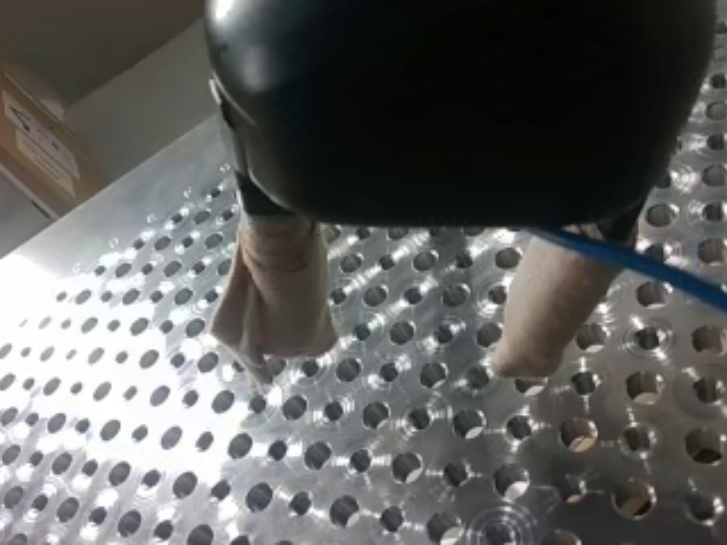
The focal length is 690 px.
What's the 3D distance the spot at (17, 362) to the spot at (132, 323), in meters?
0.055 meters.
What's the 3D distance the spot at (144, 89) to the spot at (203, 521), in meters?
2.120 meters.
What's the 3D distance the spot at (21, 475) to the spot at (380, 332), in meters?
0.135 meters.
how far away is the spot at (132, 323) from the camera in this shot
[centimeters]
26.9 centimeters.
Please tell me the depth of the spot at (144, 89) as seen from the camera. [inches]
83.7 inches.
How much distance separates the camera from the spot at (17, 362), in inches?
11.1 inches.
